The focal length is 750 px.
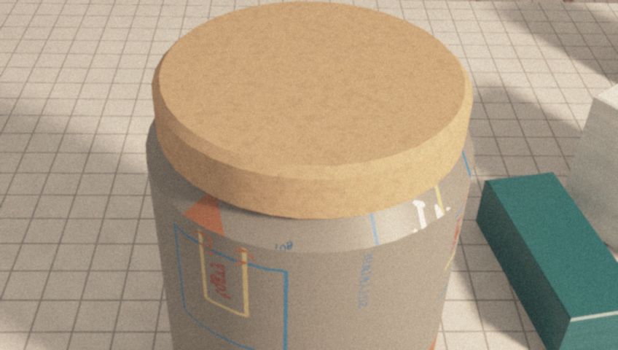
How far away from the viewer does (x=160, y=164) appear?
0.181 metres

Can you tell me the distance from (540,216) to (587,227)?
1.7cm

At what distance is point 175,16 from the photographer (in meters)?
0.451

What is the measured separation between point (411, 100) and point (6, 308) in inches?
7.13

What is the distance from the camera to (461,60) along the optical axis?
420 millimetres

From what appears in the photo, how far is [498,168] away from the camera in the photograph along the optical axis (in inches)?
13.63

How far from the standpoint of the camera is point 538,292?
26.7 centimetres

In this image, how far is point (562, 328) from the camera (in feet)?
0.830

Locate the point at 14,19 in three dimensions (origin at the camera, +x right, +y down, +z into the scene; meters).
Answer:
(-0.174, -0.092, 0.442)

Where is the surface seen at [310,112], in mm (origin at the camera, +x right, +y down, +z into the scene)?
(0, -14, 169)

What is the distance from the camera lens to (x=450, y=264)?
7.87 inches

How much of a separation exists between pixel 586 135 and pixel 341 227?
6.64 inches

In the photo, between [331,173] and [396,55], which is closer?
[331,173]

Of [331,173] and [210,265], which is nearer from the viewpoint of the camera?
[331,173]

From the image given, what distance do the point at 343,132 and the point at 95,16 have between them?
1.070 ft

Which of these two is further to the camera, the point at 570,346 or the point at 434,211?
the point at 570,346

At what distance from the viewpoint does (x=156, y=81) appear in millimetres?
179
